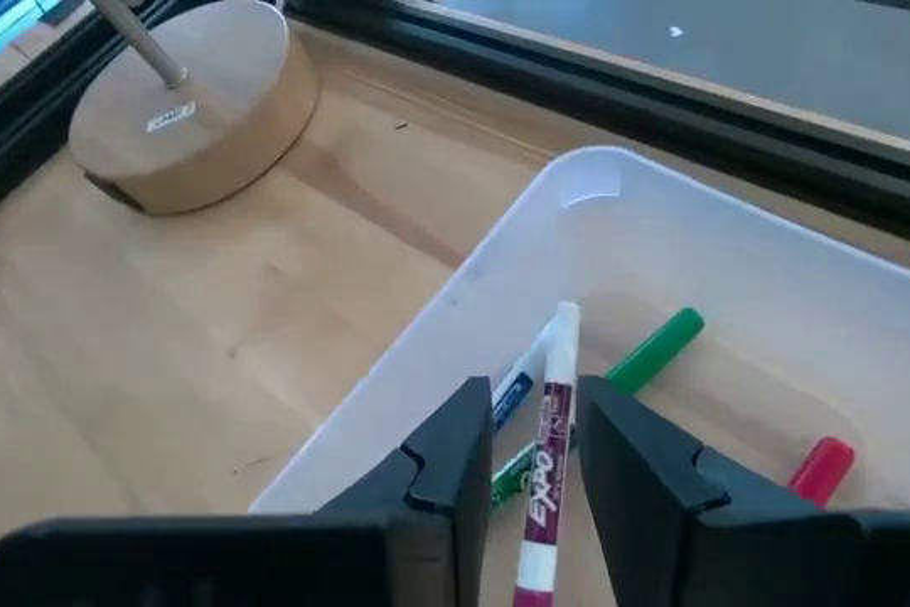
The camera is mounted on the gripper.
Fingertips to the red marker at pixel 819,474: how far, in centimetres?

10.5

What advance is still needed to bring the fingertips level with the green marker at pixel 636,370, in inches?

2.6

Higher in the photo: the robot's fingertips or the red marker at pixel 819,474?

the robot's fingertips

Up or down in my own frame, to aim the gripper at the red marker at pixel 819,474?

down

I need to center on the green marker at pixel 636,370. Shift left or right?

right

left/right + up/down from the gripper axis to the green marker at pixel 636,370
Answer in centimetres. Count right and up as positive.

3.8, -2.9

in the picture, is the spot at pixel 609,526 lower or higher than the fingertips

lower

